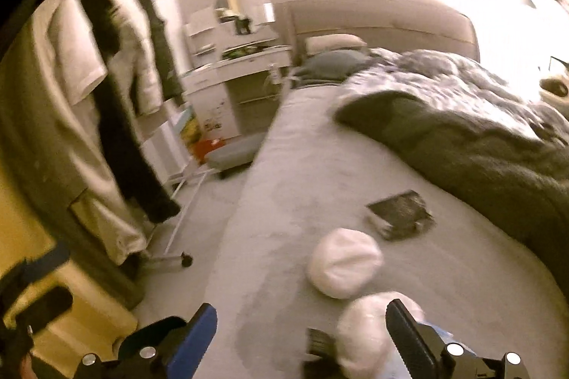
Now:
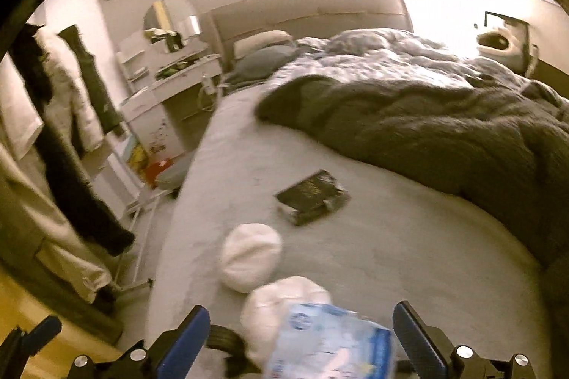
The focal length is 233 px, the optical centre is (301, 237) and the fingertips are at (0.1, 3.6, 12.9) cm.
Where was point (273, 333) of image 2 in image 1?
[380, 345]
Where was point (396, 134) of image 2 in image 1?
[483, 173]
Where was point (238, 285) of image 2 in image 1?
[334, 290]
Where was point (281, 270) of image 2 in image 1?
[373, 282]
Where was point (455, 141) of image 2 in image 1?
[534, 195]
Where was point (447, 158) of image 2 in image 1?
[523, 208]
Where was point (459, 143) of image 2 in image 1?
[537, 198]
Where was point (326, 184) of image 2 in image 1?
[417, 205]
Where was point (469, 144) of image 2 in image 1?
[545, 200]
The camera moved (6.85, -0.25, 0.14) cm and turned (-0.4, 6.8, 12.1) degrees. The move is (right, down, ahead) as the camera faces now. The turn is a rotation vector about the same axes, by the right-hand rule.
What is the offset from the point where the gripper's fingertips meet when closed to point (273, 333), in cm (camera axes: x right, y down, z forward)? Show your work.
Match in image 1: (380, 345)
Lens distortion: too large to triangulate
Estimated depth ≈ 14.6 cm
Right of the camera ≈ -1.9 cm
Down from the camera ≈ 6.4 cm
From the fingertips = (right, down, depth) - fingertips = (-1.9, 6.4, 14.6) - (0.1, 3.6, 12.9) = (-2.0, 2.8, 1.7) cm
If I closed now, would that point be between the fingertips? no
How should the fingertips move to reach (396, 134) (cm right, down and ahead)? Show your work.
Match in image 1: (483, 173)
Lens distortion: too large to triangulate
Estimated depth ≈ 25.0 cm
Right of the camera ≈ 11.7 cm
Down from the camera ≈ -12.7 cm
From the fingertips = (right, down, depth) - fingertips = (11.7, -12.7, 25.0) - (0.1, 3.6, 12.9) = (11.6, -16.3, 12.1) cm
If I closed now, would that point be between the fingertips? no
